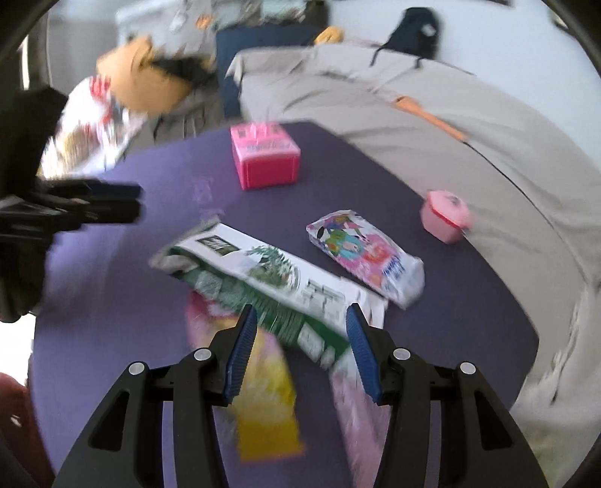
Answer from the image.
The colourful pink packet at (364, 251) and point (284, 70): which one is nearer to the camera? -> colourful pink packet at (364, 251)
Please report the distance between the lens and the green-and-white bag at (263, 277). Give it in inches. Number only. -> 6.1
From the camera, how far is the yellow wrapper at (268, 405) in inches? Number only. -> 4.6
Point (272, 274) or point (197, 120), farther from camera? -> point (197, 120)
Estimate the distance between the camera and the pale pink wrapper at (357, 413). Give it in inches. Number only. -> 4.8
